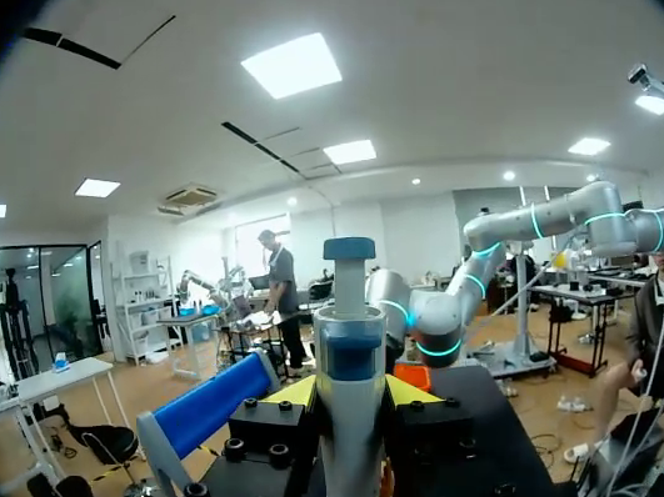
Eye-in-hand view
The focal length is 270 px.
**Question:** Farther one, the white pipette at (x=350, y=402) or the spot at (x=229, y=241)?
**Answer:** The spot at (x=229, y=241).

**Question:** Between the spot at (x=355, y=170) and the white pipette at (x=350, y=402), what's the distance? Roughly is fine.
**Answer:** Approx. 4.2 metres.

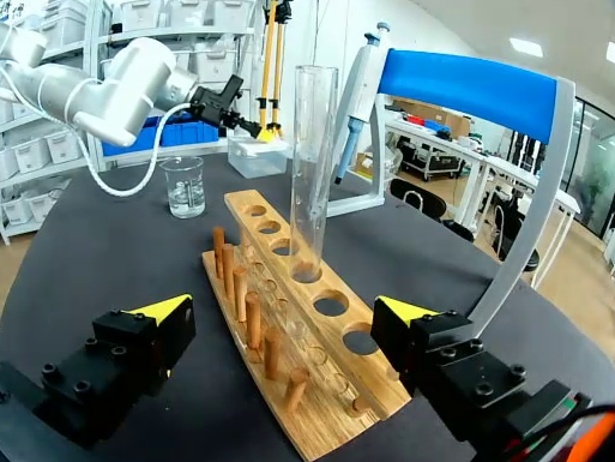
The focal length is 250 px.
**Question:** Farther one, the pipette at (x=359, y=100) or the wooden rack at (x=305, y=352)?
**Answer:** The pipette.

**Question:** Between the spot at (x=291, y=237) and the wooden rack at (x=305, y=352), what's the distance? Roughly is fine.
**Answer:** Approx. 0.1 metres.

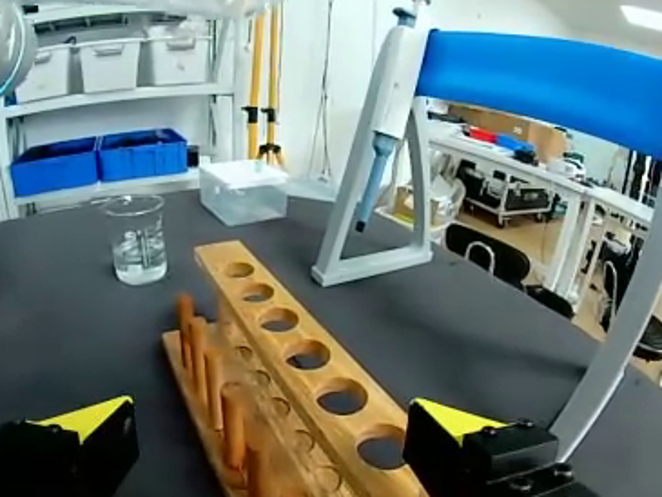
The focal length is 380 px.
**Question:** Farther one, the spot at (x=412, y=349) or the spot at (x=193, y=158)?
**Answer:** The spot at (x=193, y=158).

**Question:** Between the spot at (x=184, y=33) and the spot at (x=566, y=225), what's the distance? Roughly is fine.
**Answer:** Approx. 1.9 metres.

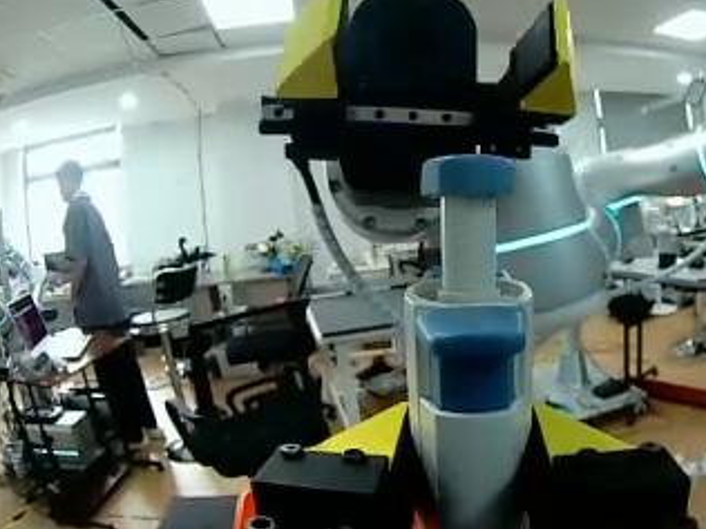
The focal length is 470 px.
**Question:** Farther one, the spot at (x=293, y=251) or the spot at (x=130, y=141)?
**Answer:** The spot at (x=130, y=141).

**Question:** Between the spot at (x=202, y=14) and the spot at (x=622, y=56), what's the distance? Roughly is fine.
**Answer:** Approx. 4.0 metres.

